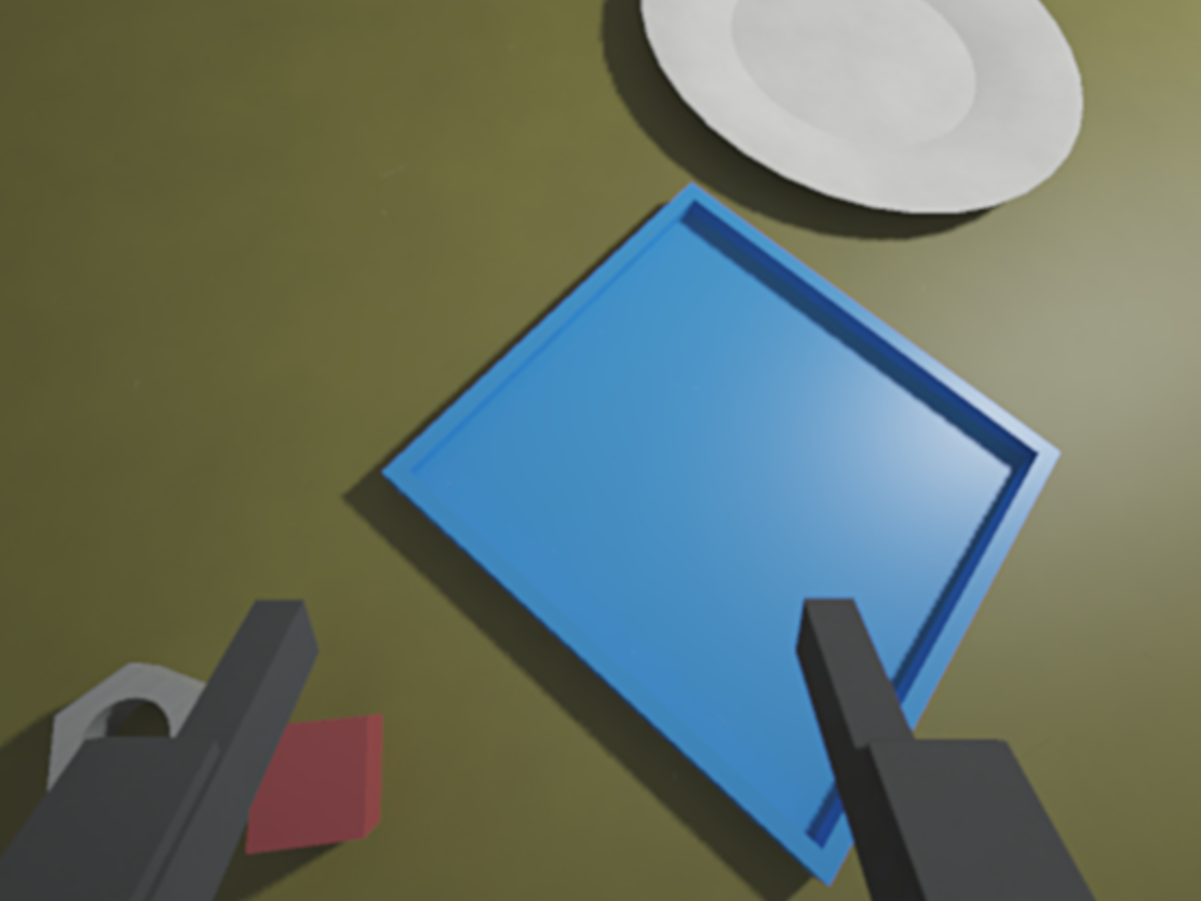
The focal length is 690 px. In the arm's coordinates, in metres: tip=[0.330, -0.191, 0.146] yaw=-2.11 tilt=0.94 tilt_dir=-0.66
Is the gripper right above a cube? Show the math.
Cube: pixel (320, 785)
Where the gripper would land, going straight down: (523, 658)
Error right in the picture ≈ -0.057 m
Error up in the picture ≈ -0.035 m
Picture right, in the arm's axes = (cos(yaw), sin(yaw)) = (cos(-2.11), sin(-2.11)) = (-0.513, -0.858)
Picture up, in the arm's axes = (-sin(yaw), cos(yaw)) = (0.858, -0.513)
Move = error right × picture right + error up × picture up = -0.057 × (-0.513, -0.858) + (-0.035) × (0.858, -0.513) = (-0.001, 0.067) m
Target = tip + move = (0.330, -0.191) + (-0.001, 0.067) = (0.329, -0.124) m
Length of the move = √((-0.001)² + 0.067²) = 0.067 m
Lined up (within 0.02 m)? 0.067 ≥ 0.02, so no
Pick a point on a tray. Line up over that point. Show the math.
Tray: pixel (729, 498)
Where the gripper would land, going straight down: (523, 658)
Error right in the picture ≈ 0.080 m
Error up in the picture ≈ 0.059 m
Picture right, in the arm's axes = (cos(yaw), sin(yaw)) = (cos(-2.11), sin(-2.11)) = (-0.513, -0.858)
Picture up, in the arm's axes = (-sin(yaw), cos(yaw)) = (0.858, -0.513)
Move = error right × picture right + error up × picture up = 0.080 × (-0.513, -0.858) + 0.059 × (0.858, -0.513) = (0.010, -0.099) m
Target = tip + move = (0.330, -0.191) + (0.010, -0.099) = (0.340, -0.290) m
Length of the move = √(0.010² + (-0.099)²) = 0.100 m
Lined up before the move (within 0.02 m)? 0.100 ≥ 0.02, so no
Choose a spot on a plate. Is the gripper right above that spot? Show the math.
Plate: pixel (862, 50)
Where the gripper would land, going straight down: (523, 658)
Error right in the picture ≈ 0.184 m
Error up in the picture ≈ 0.326 m
Picture right, in the arm's axes = (cos(yaw), sin(yaw)) = (cos(-2.11), sin(-2.11)) = (-0.513, -0.858)
Picture up, in the arm's axes = (-sin(yaw), cos(yaw)) = (0.858, -0.513)
Move = error right × picture right + error up × picture up = 0.184 × (-0.513, -0.858) + 0.326 × (0.858, -0.513) = (0.185, -0.325) m
Target = tip + move = (0.330, -0.191) + (0.185, -0.325) = (0.515, -0.516) m
Length of the move = √(0.185² + (-0.325)²) = 0.374 m
Lined up (within 0.02 m)? 0.374 ≥ 0.02, so no
